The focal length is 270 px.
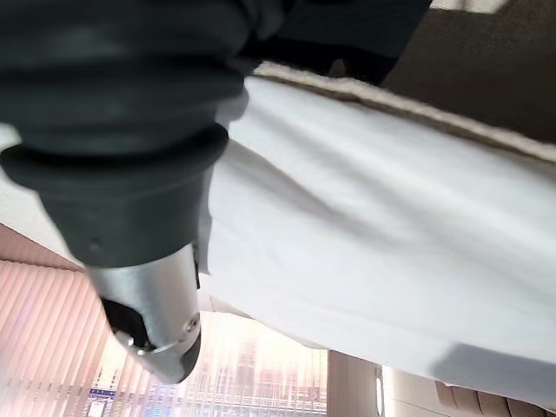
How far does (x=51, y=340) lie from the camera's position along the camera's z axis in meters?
1.40
